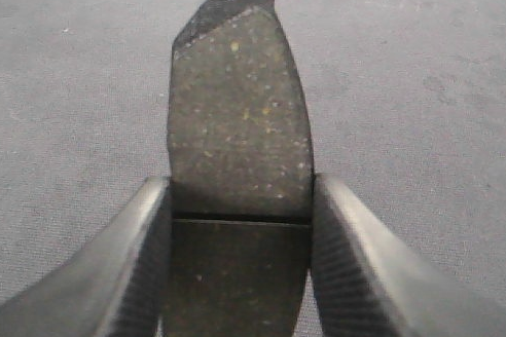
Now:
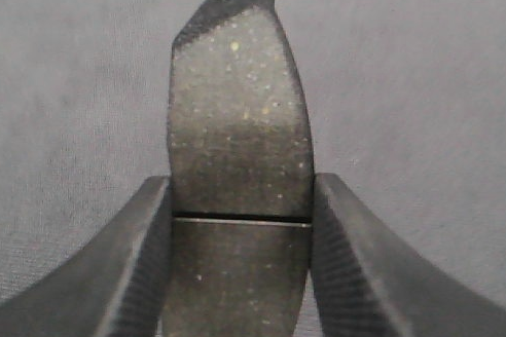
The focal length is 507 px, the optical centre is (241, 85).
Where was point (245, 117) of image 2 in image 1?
moved
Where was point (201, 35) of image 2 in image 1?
moved
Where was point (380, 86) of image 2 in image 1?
[362, 174]
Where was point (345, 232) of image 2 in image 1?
on the gripper
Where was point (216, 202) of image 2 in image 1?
moved
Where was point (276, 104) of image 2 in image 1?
moved
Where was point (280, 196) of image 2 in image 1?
moved
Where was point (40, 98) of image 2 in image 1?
[60, 182]
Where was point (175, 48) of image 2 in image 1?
moved
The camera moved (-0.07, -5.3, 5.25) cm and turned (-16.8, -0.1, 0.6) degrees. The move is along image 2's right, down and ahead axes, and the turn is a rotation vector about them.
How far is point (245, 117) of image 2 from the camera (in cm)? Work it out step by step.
Same point in image 1: it moved, so can't triangulate
Depth by eye ≈ 11.7 cm
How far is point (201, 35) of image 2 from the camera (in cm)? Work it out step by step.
Same point in image 1: it moved, so can't triangulate
Depth by eye ≈ 11.9 cm
